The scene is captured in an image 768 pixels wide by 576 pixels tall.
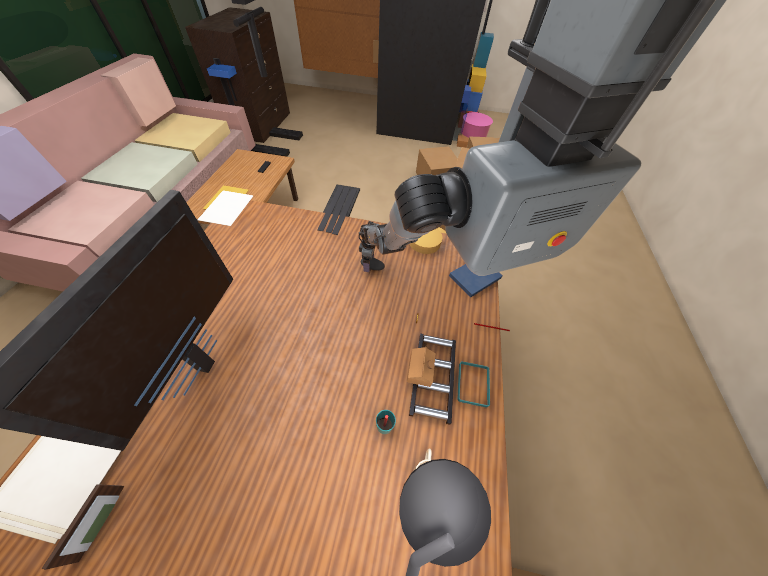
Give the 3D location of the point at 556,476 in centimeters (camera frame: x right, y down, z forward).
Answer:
(98.6, 107.7, 164.9)

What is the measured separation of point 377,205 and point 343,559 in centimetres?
269.7

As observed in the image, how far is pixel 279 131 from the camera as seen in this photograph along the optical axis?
144.14 inches

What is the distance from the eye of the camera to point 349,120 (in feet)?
13.215

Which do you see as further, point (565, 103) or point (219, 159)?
point (219, 159)

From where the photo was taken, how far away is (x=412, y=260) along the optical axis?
1.532 metres

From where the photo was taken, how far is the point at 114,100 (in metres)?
2.275

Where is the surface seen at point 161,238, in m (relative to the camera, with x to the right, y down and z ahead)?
(-0.633, -0.141, 0.820)

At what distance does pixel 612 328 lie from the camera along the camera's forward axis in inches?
88.44

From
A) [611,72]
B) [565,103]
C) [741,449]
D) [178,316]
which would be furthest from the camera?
[741,449]

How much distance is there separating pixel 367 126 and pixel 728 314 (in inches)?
159.73

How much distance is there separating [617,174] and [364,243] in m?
0.952

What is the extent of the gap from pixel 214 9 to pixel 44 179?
3198 mm

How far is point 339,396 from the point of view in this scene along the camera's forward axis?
110.6 centimetres

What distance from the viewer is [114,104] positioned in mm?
2280

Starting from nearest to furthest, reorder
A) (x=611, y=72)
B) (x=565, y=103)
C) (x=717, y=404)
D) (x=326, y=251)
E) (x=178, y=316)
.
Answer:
(x=611, y=72) → (x=565, y=103) → (x=178, y=316) → (x=326, y=251) → (x=717, y=404)

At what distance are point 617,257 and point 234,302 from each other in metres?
3.209

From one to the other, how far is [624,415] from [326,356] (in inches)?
78.30

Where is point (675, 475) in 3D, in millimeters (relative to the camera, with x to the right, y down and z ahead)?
(1698, 1092, 1681)

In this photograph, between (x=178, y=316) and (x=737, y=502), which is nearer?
(x=178, y=316)

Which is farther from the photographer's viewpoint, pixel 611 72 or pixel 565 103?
pixel 565 103

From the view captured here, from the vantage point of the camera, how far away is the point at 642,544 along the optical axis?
4.891 ft

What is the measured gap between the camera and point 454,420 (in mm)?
1076
